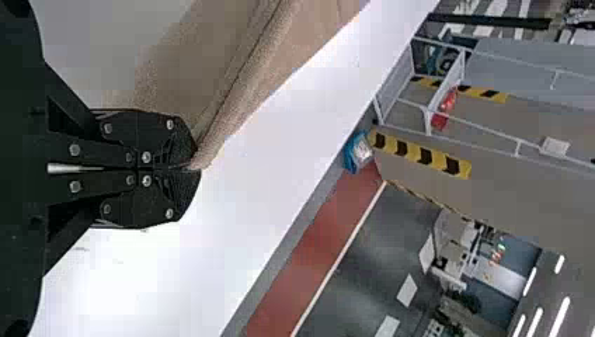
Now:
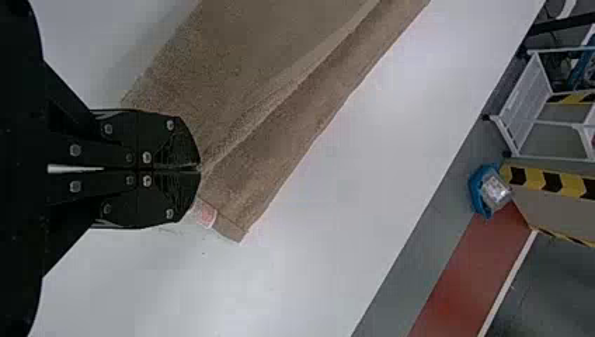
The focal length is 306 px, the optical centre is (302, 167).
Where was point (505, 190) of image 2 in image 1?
[369, 152]
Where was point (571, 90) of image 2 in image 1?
[427, 74]
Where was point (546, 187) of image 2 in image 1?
[397, 152]
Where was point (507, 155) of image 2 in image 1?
[375, 122]
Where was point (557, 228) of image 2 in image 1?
[400, 181]
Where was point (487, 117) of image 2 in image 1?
hidden
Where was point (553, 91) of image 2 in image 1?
[415, 72]
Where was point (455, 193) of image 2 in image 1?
hidden
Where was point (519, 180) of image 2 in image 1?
[380, 144]
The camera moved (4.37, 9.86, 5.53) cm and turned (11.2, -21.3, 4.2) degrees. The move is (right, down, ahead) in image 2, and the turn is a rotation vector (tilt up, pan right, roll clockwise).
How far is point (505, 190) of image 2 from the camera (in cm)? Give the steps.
Same point in image 1: (369, 152)
Lens distortion: small
Without the rotation = (369, 152) rotated by (-11.2, 21.3, -4.2) degrees = (508, 205)
Parallax in y = 205 - 190 = 15 px
Pixels from centre = 205 - 167 = 38 px
Depth = (focal length * move down - pixels from centre * move ahead) / parallax = (306 * 9.86 - 38 * 5.53) / 15 = (3017.16 - 210.14) / 15 = 2807.02 / 15 = 187.1 cm
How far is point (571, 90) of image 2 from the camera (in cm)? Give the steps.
Same point in image 1: (427, 74)
Lens distortion: small
Without the rotation = (427, 74) rotated by (-11.2, 21.3, -4.2) degrees = (573, 106)
Parallax in y = 106 - 90 = 16 px
Pixels from centre = 106 - 167 = -61 px
Depth = (focal length * move down - pixels from centre * move ahead) / parallax = (306 * 9.86 - (-61) * 5.53) / 16 = (3017.16 - (-337.33)) / 16 = 3354.49 / 16 = 209.7 cm
